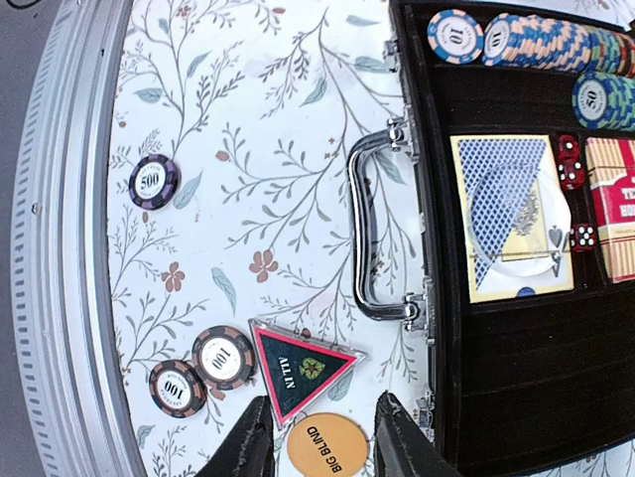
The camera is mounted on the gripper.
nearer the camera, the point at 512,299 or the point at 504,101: The point at 512,299
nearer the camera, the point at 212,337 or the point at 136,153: The point at 212,337
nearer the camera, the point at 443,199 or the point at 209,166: The point at 443,199
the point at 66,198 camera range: 231 mm
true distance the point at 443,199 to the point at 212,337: 150 mm
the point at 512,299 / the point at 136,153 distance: 267 mm
